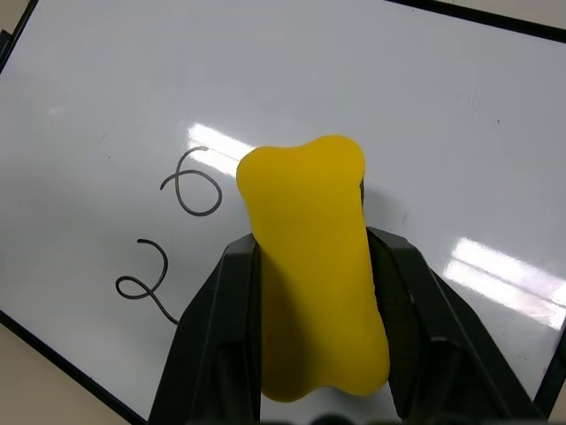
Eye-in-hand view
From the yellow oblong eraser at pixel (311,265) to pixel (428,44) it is 101mm.
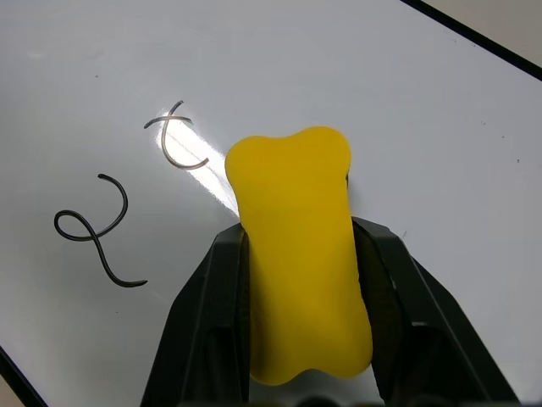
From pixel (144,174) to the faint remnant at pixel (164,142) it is 14mm.
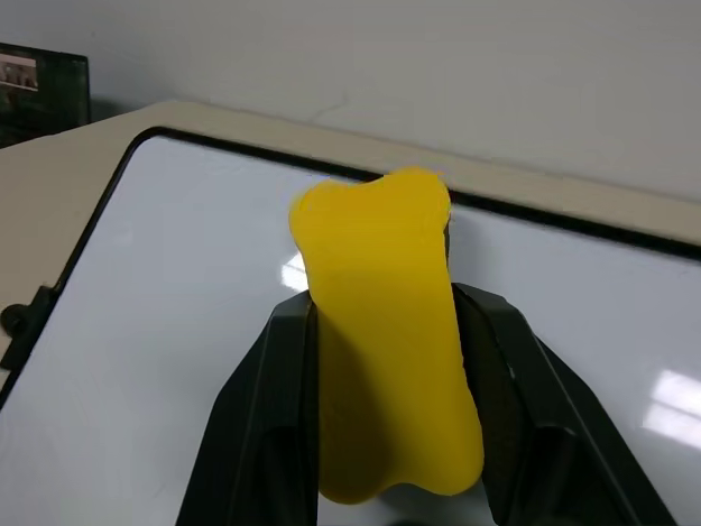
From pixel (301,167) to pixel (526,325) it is 83mm.
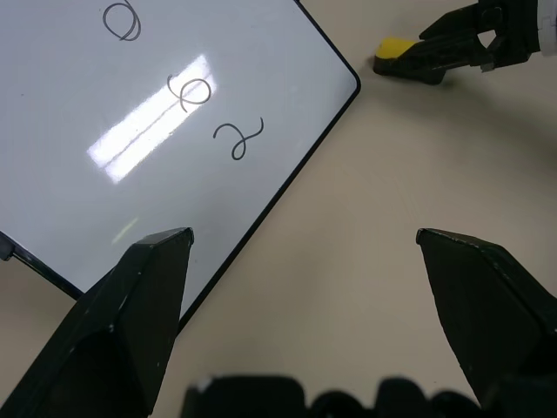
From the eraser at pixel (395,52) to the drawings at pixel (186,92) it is 211mm.
